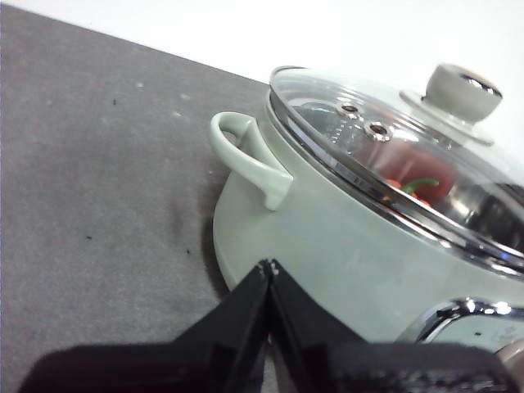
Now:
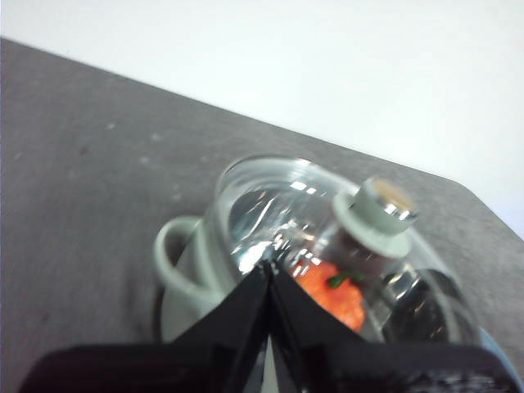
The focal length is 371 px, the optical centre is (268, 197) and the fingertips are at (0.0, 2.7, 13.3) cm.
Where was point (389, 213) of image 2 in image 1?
[473, 89]
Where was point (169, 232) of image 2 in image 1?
[221, 122]
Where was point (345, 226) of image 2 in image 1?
[420, 113]
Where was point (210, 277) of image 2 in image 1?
[278, 162]
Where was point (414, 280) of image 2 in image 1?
[487, 193]
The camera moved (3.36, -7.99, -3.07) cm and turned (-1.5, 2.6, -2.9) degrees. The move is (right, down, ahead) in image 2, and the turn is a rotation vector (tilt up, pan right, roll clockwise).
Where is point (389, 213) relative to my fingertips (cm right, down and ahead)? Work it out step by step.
Same point in image 1: (473, 89)
Lens distortion: small
Corrected for the turn = (473, 89) rotated by (1.5, -2.6, 2.9) degrees = (458, 91)
Disparity in y = 91 - 213 = -122 px
Pixels from centre = 91 - 197 = -106 px
Depth = (focal length * move down - pixels from centre * move ahead) / disparity = (371 * (-7.99) - (-106) * (-3.07)) / (-122) = (-2964.29 - 325.42) / (-122) = -3289.71 / (-122) = 27.0 cm
Right of the camera = (x - centre x) * depth / focal length = (389 - 268) * 27.0 / 371 = 8.8 cm
Down from the camera = (y - centre y) * depth / focal length = (213 - 197) * 27.0 / 371 = 1.2 cm
From the fingertips = (right, down, depth) - fingertips = (8.8, 1.2, 27.0) - (0.0, 2.7, 13.3) = (8.8, -1.5, 13.7) cm
Is that point where the fingertips would close? no
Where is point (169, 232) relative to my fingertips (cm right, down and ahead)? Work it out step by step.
Same point in image 1: (221, 122)
Lens distortion: small
Corrected for the turn = (221, 122) rotated by (1.5, -2.6, 2.9) degrees = (208, 109)
Disparity in y = 109 - 232 = -123 px
Pixels from centre = 109 - 197 = -88 px
Depth = (focal length * move down - pixels from centre * move ahead) / disparity = (371 * (-7.99) - (-88) * (-3.07)) / (-123) = (-2964.29 - 270.16) / (-123) = -3234.45 / (-123) = 26.3 cm
Right of the camera = (x - centre x) * depth / focal length = (169 - 268) * 26.3 / 371 = -7.0 cm
Down from the camera = (y - centre y) * depth / focal length = (232 - 197) * 26.3 / 371 = 2.5 cm
From the fingertips = (right, down, depth) - fingertips = (-7.0, 2.5, 26.3) - (0.0, 2.7, 13.3) = (-7.0, -0.2, 13.0) cm
Is that point where the fingertips would close? no
